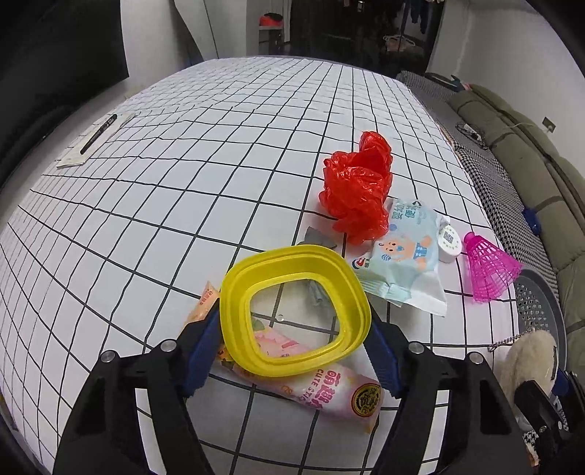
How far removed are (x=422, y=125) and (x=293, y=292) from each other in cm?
43.2

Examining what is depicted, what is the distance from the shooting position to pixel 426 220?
141 mm

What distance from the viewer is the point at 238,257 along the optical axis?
0.162 meters

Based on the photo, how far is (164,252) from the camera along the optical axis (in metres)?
0.159

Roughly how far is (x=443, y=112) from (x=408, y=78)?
73.1cm

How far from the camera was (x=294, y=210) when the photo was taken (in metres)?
0.191

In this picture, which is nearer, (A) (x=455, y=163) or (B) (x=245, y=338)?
(B) (x=245, y=338)

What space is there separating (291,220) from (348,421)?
15.5cm

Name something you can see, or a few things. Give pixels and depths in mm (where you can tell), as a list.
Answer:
- pink snack wrapper (329, 387): 97 mm
- wet-wipe pack (402, 263): 126 mm
- red plastic bag (356, 190): 134 mm
- white round tub (448, 245): 168 mm
- paper slip (74, 158)
- yellow plastic ring (289, 257)

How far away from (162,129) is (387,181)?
0.329 meters

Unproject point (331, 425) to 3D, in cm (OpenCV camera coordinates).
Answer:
(2.3, 10.8, 10.0)

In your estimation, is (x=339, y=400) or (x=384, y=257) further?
(x=384, y=257)

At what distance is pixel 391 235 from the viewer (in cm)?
14.6

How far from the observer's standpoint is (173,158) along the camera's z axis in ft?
0.755

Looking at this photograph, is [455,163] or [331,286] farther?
[455,163]

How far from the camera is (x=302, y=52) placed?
2.508 metres

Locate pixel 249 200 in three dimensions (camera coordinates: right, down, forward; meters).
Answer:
(-0.038, -0.039, 0.194)

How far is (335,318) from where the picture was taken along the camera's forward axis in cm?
14.1
